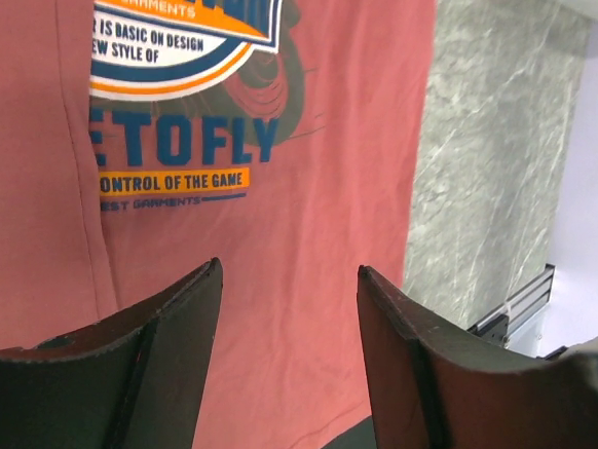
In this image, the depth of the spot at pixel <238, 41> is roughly 223 mm.
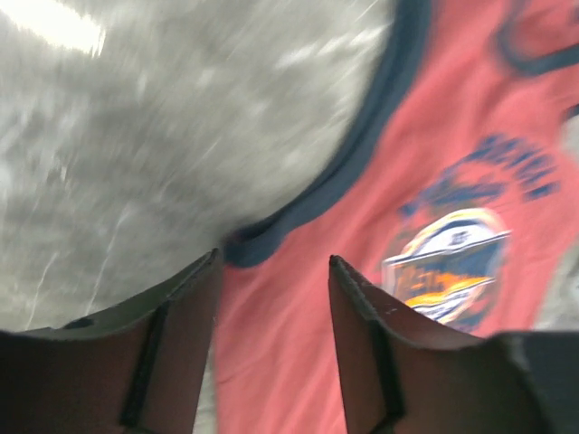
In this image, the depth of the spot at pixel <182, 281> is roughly 107 mm.
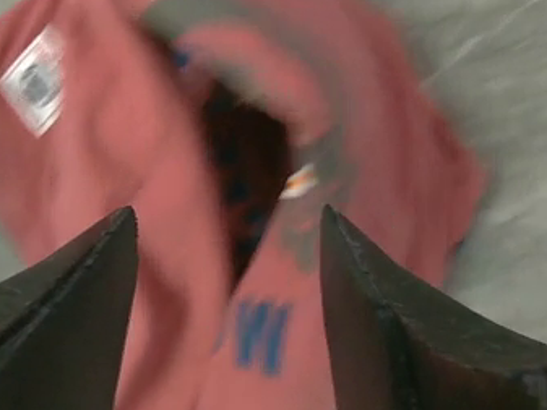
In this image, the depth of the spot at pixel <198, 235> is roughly 246 mm.
